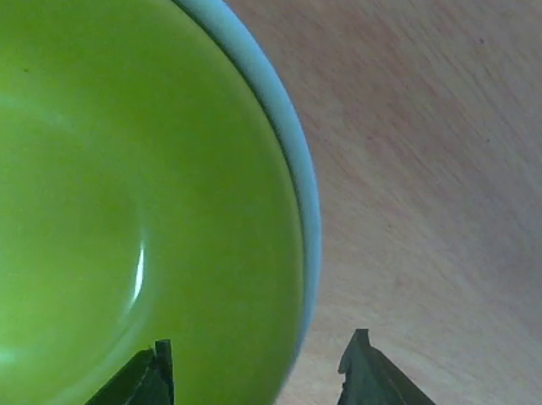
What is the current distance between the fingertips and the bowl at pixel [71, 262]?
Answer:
~67 mm
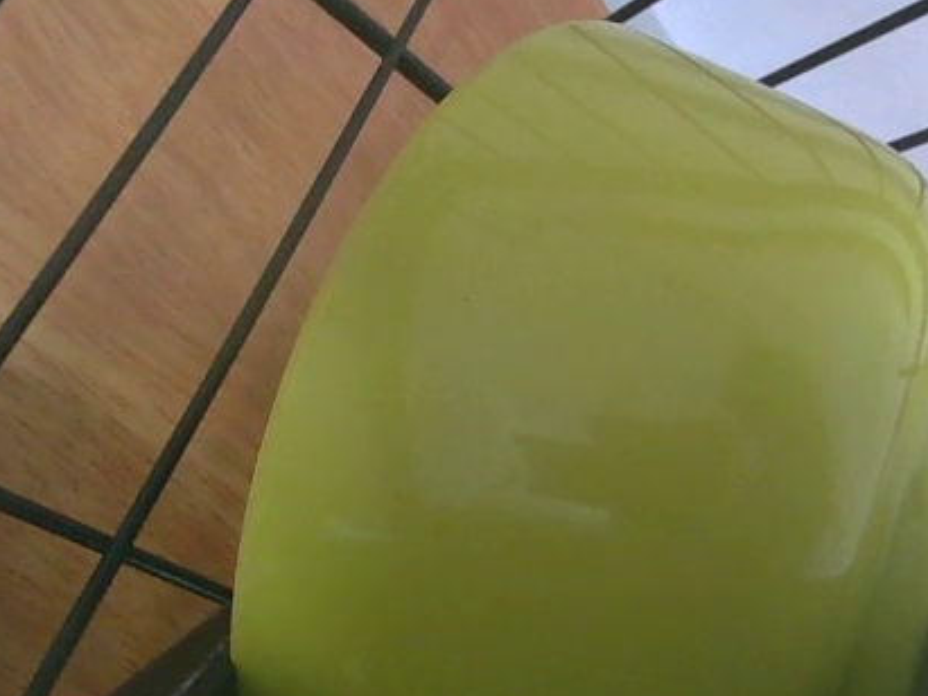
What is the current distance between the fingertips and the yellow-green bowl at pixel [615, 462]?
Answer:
~31 mm
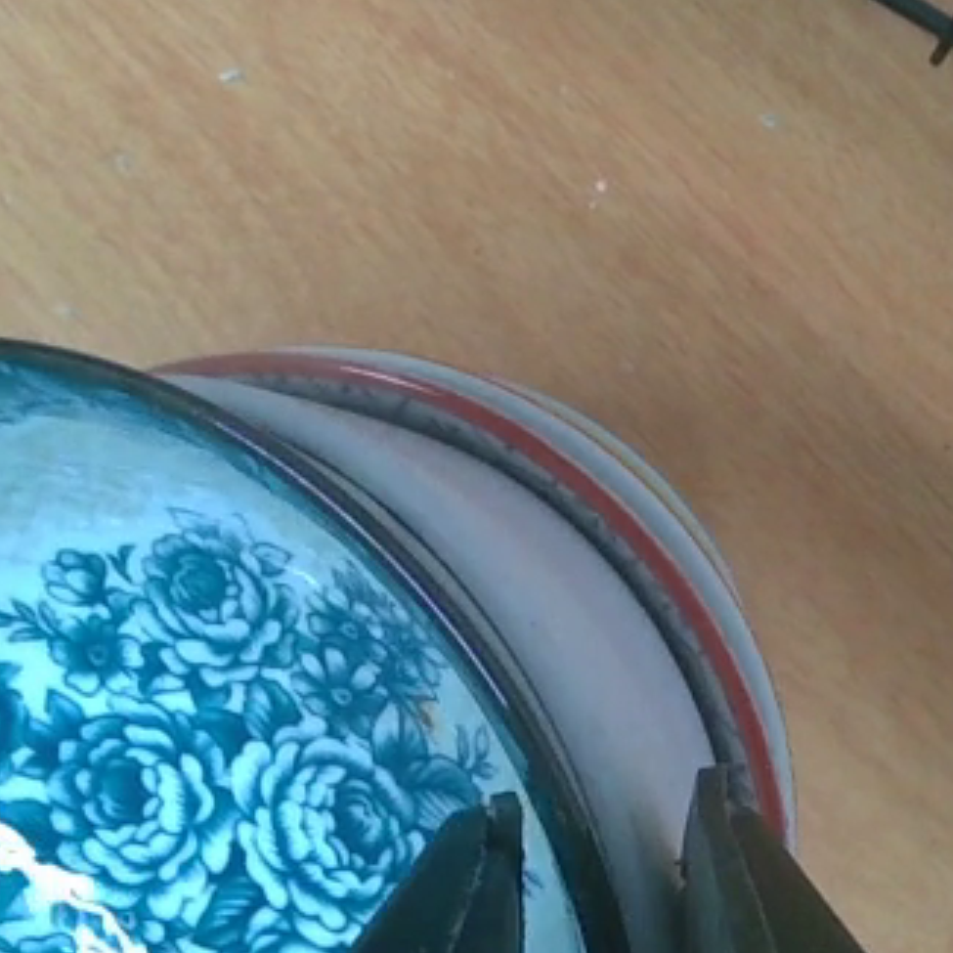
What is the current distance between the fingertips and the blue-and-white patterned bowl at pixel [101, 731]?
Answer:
~83 mm
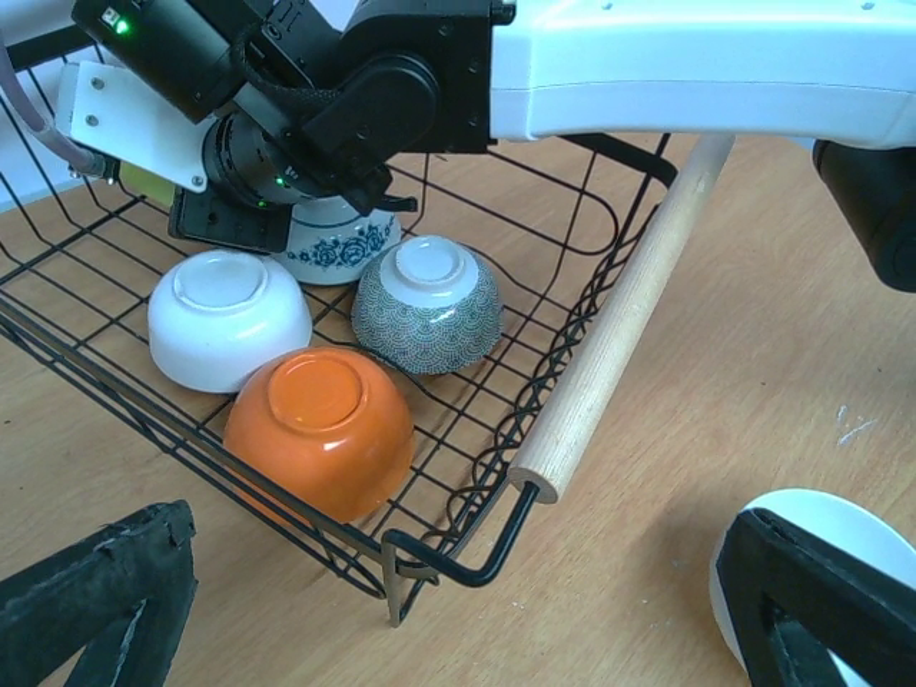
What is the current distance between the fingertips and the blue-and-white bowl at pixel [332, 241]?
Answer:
~361 mm
